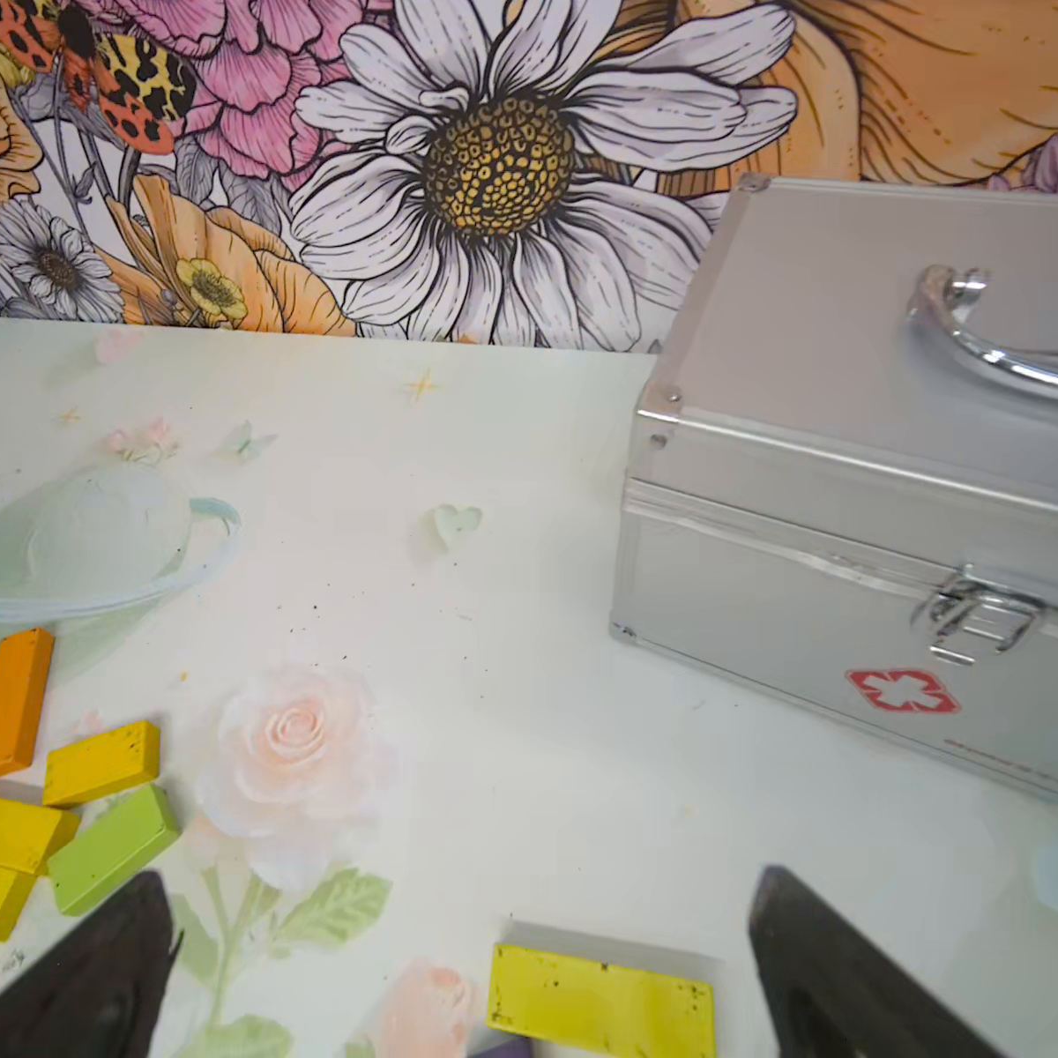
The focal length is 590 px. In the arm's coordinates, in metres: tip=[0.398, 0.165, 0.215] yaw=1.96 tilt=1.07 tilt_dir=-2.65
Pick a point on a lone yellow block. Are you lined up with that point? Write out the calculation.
Lone yellow block: pixel (604, 998)
Spot straight below the gripper: (540, 948)
Error right in the image ≈ 0.024 m
Error up in the image ≈ -0.015 m
Image right, in the arm's axes = (cos(yaw), sin(yaw)) = (cos(1.96), sin(1.96)) = (-0.379, 0.925)
Image up, in the arm's axes = (-sin(yaw), cos(yaw)) = (-0.925, -0.379)
Move = error right × image right + error up × image up = 0.024 × (-0.379, 0.925) + (-0.015) × (-0.925, -0.379) = (0.005, 0.028) m
New position = tip + move = (0.398, 0.165) + (0.005, 0.028) = (0.403, 0.193) m
Distance to move = √(0.005² + 0.028²) = 0.028 m
Lined up (within 0.02 m)? 0.028 ≥ 0.02, so no
